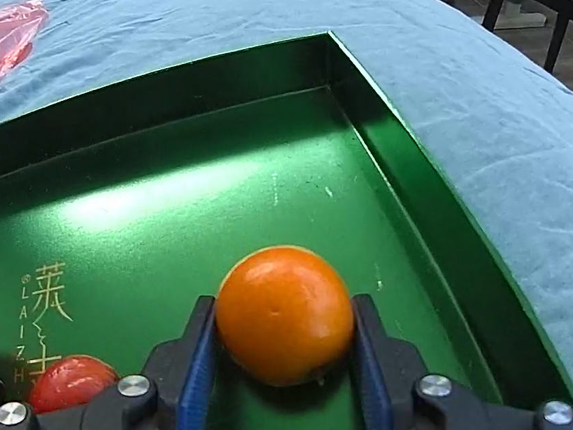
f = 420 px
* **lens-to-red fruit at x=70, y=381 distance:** 0.092 meters
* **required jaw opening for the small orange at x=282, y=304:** 0.035 meters
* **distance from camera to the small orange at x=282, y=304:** 0.098 meters
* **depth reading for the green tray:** 0.167 meters
